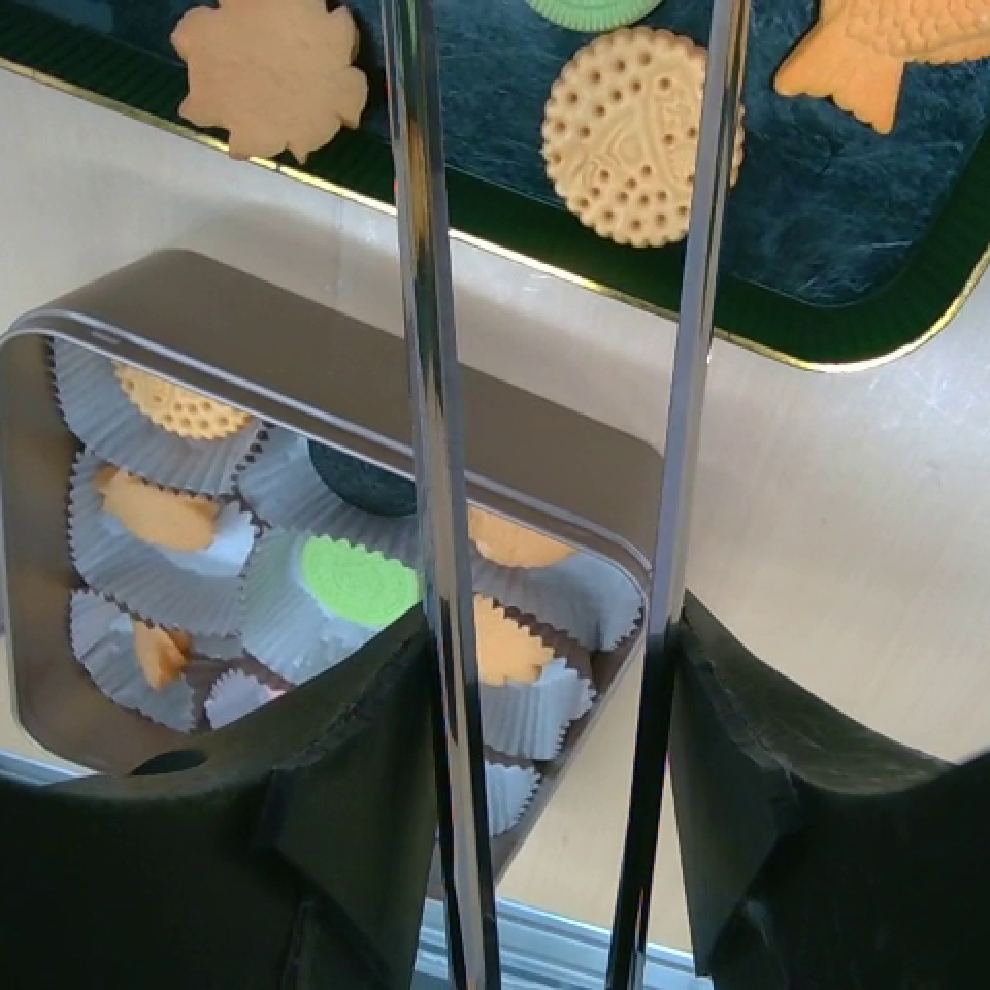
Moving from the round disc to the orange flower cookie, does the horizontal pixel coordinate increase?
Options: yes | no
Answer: no
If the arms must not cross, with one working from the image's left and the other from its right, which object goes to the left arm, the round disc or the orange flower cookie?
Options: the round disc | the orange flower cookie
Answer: the orange flower cookie
